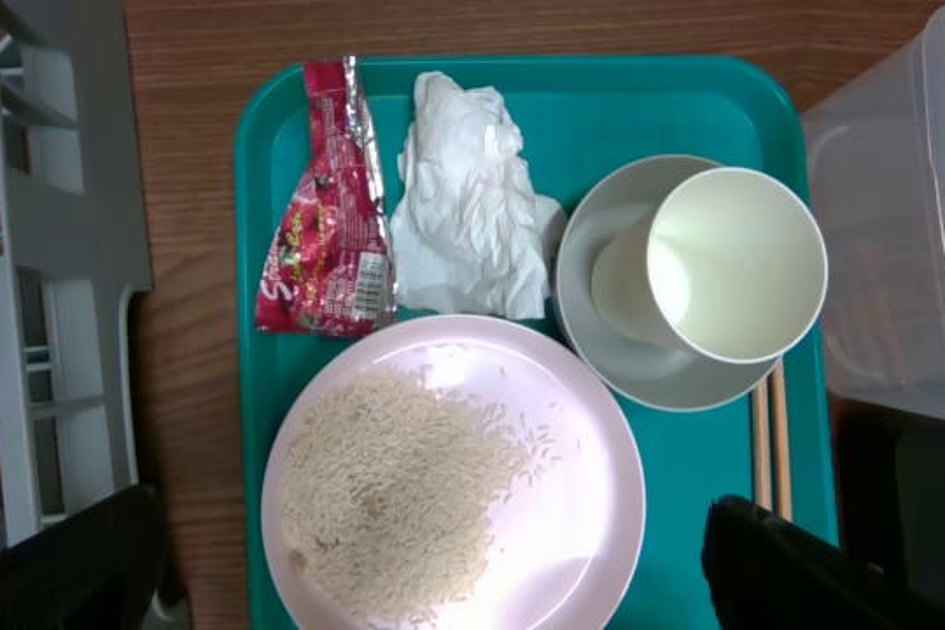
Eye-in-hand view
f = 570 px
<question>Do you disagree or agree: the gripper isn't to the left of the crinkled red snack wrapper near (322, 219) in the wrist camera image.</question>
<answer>Agree</answer>
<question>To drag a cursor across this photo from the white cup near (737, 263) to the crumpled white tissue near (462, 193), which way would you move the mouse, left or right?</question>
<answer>Left</answer>
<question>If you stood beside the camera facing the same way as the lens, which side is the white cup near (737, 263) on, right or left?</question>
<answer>Right</answer>
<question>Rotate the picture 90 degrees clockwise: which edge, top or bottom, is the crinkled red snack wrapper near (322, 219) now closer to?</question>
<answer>Top</answer>
